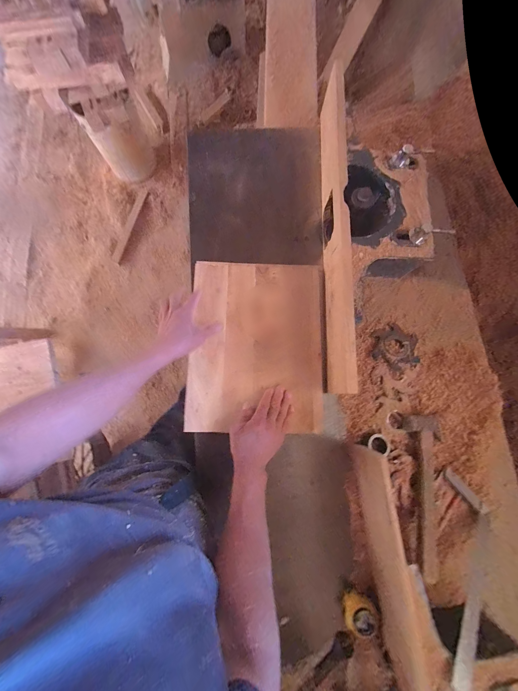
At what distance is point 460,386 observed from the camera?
0.56 m

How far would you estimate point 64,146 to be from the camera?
5.718 feet

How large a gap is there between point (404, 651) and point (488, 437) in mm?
412

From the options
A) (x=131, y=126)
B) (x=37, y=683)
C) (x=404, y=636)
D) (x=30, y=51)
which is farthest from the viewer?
(x=131, y=126)

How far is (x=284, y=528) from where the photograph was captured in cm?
52.1

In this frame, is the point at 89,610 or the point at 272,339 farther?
the point at 272,339

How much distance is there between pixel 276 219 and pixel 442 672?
87.5 centimetres

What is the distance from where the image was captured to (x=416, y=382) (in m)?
0.56

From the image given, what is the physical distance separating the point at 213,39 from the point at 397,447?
2.41 meters

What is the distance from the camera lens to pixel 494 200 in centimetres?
76.0

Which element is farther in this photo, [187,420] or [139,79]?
[139,79]

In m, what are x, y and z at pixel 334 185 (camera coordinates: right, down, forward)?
(0.175, -0.370, 0.577)

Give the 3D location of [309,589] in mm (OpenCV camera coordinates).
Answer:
(99, 480, 492)

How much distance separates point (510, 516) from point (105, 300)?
1759mm

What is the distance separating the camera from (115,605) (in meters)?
0.19

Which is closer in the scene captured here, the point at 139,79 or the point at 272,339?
the point at 272,339

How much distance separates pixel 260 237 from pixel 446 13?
187.0cm

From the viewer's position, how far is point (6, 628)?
0.503 ft

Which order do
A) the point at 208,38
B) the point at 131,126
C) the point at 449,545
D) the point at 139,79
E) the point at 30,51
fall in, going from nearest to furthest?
the point at 449,545 < the point at 30,51 < the point at 131,126 < the point at 208,38 < the point at 139,79

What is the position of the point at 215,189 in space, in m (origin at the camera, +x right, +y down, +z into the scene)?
(-0.112, -0.404, 0.646)

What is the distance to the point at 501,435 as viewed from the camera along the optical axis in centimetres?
53.4

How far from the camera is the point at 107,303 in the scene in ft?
4.66

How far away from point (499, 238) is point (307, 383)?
2.613 feet
